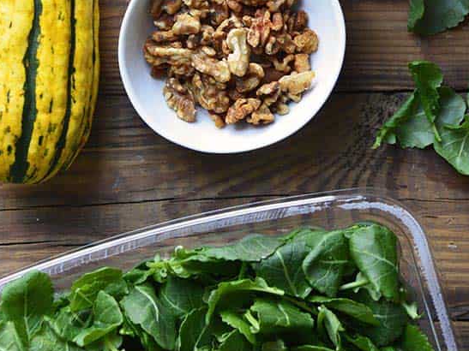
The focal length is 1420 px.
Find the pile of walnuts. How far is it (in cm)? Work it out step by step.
Position in the image: (230, 48)
Edge pixels: (155, 24), (313, 72)
Size in pixels = √((313 - 155)² + (72 - 24)²) = 165 px
Actual size ≈ 8.7 cm
Distance = focal length · actual size / size in pixels = 1420 · 8.7 / 165 = 74.9 cm
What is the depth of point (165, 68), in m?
0.760
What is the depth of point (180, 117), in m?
0.755
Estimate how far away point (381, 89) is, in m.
0.774
